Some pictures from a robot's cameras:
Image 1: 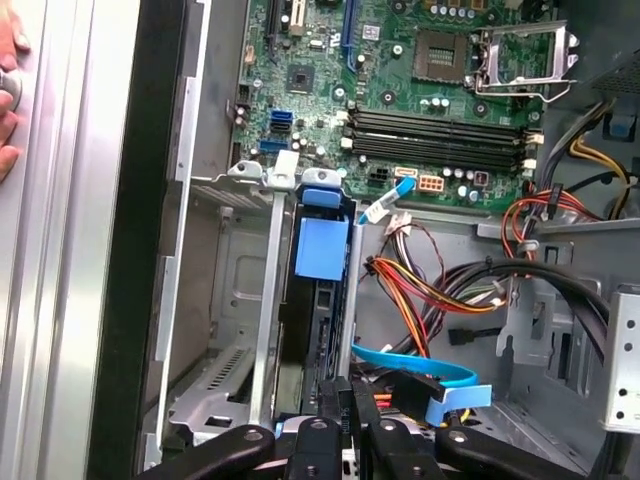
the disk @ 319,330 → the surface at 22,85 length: 34 cm
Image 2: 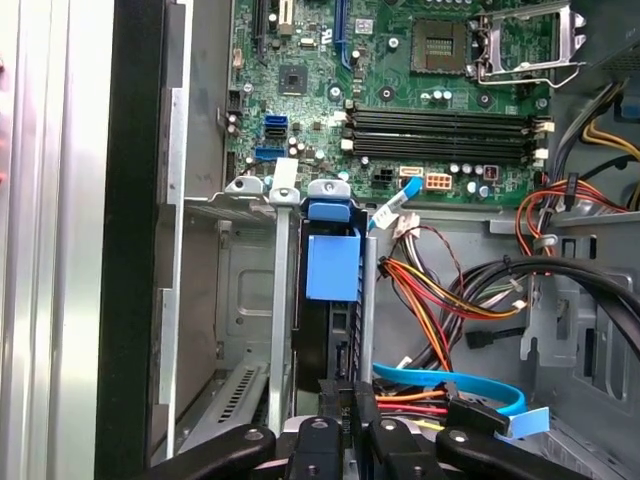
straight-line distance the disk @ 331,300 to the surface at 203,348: 14 cm
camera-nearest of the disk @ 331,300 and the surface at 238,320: the disk @ 331,300
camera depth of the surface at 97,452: 14 cm
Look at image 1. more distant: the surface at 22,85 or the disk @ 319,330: the surface at 22,85
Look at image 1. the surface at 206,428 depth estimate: 18 cm
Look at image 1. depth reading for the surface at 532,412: 29 cm
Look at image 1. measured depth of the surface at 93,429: 16 cm
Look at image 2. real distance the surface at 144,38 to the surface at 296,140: 16 cm
